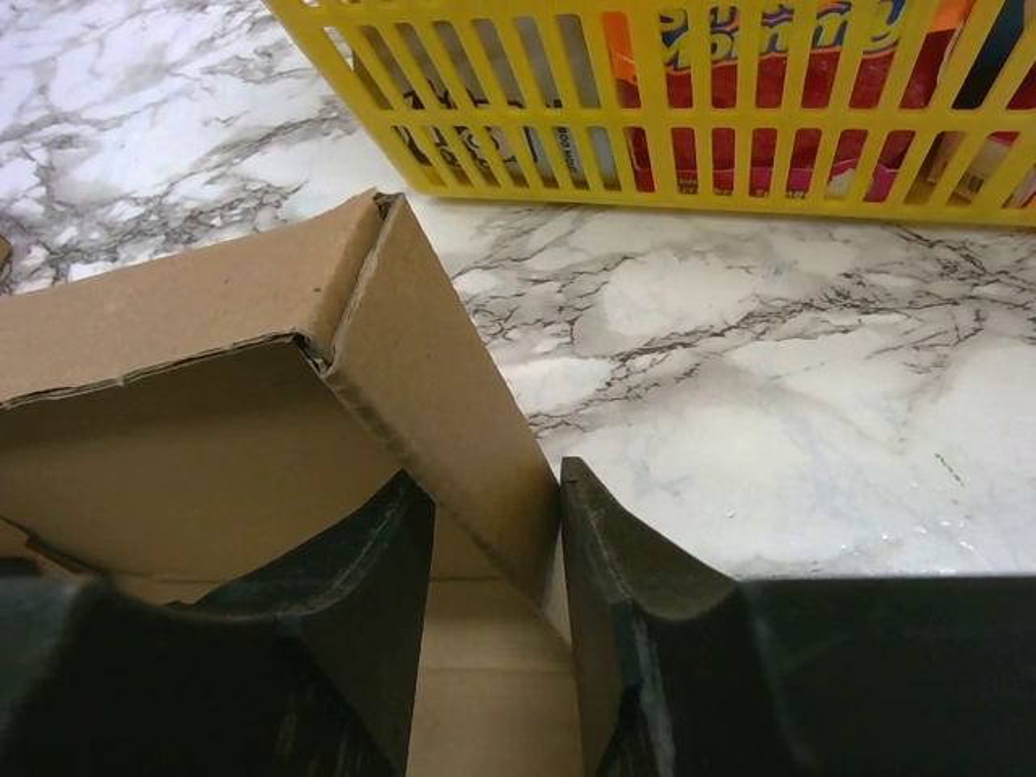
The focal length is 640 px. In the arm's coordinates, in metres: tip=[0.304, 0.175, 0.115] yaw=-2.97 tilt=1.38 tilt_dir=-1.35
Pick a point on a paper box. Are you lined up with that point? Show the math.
Paper box: at (445, 407)
Spot straight below the gripper: (496, 475)
Error right in the image ≈ 0.002 m
Error up in the image ≈ -0.002 m
Image right, in the arm's axes = (cos(yaw), sin(yaw)) = (cos(-2.97), sin(-2.97)) = (-0.985, -0.171)
Image up, in the arm's axes = (-sin(yaw), cos(yaw)) = (0.171, -0.985)
Move = error right · image right + error up · image up = 0.002 · (-0.985, -0.171) + (-0.002) · (0.171, -0.985) = (-0.002, 0.002) m
New position = tip + move = (0.304, 0.175) + (-0.002, 0.002) = (0.302, 0.177) m
Length of the move = √((-0.002)² + 0.002²) = 0.003 m
Lined up (within 0.02 m)? 0.003 < 0.02, so yes
